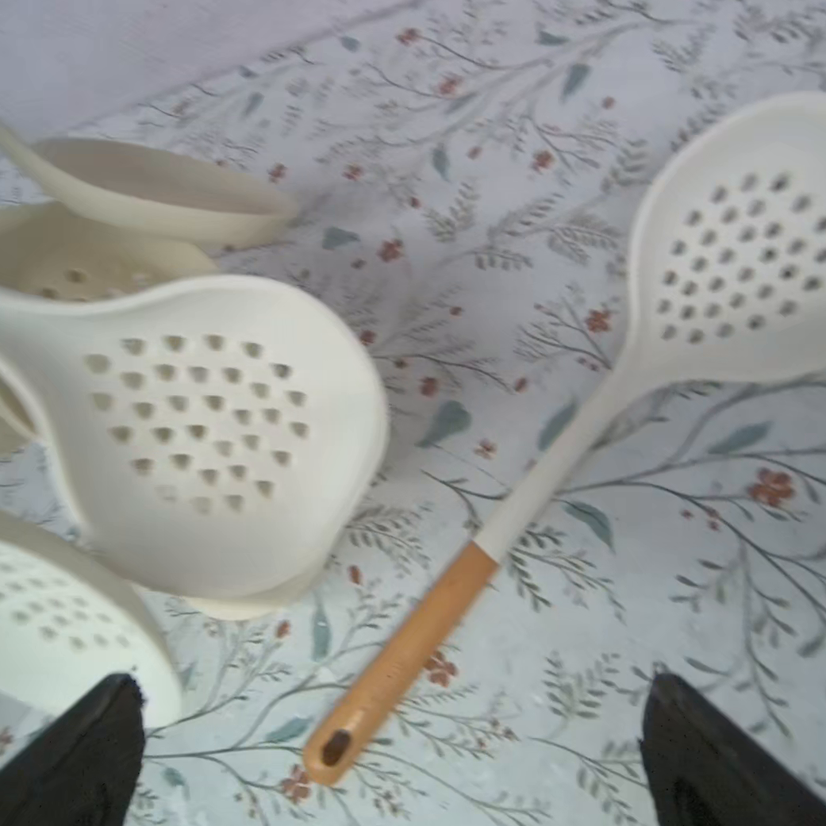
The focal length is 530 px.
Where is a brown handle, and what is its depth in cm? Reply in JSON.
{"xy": [332, 749], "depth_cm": 24.8}
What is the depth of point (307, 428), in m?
0.21
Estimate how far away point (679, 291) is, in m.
0.26
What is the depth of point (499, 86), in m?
0.37
